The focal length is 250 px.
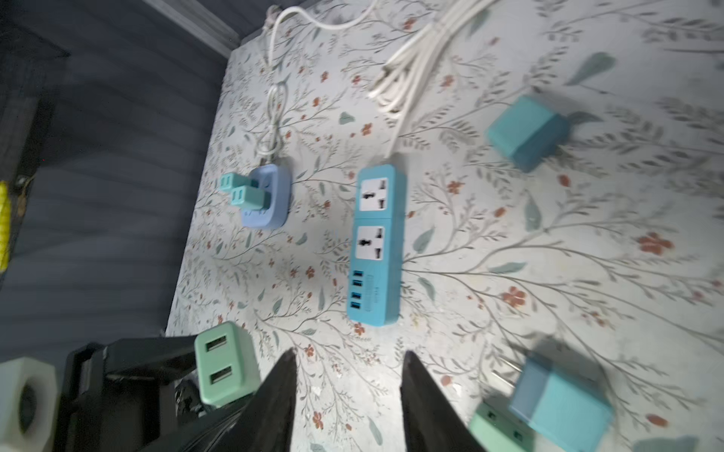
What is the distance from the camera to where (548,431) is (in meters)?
0.166

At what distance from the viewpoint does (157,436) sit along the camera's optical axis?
0.177 m

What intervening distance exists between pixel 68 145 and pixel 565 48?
0.788m

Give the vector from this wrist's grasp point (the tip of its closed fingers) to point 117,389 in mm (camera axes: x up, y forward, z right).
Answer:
(-53, 70, -149)

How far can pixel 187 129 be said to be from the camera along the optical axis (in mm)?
652

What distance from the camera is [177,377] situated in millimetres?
209

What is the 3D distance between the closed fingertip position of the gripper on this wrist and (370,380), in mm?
219

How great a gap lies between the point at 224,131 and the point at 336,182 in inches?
16.02

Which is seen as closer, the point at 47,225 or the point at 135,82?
the point at 47,225

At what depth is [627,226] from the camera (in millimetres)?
178

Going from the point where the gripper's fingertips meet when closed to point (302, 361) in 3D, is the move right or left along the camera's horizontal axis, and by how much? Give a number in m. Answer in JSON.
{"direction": "left", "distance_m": 0.062}

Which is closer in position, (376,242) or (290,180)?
(376,242)

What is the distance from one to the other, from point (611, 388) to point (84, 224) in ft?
2.687

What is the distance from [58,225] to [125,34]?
1.306ft

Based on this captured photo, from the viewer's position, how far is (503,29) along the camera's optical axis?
0.825 ft

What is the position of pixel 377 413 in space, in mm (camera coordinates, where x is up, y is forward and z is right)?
(-191, 268, 30)

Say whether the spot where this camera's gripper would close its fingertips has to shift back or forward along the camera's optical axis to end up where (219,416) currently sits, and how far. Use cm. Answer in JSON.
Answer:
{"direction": "forward", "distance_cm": 6.1}

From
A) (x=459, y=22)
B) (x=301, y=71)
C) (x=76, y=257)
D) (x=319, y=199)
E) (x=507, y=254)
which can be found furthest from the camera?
(x=76, y=257)

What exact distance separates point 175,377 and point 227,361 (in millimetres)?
90

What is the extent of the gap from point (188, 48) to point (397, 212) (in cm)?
69.8

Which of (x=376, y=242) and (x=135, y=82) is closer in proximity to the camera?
(x=376, y=242)

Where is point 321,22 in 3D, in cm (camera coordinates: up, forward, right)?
(32.2, 44.1, -4.8)

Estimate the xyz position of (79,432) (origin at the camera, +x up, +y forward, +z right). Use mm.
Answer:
(-114, 145, -154)

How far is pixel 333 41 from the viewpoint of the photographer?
0.411 m

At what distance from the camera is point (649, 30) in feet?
0.613

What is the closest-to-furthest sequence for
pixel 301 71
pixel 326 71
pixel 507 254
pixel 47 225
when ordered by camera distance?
pixel 507 254
pixel 326 71
pixel 301 71
pixel 47 225

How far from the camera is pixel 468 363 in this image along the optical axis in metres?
0.224
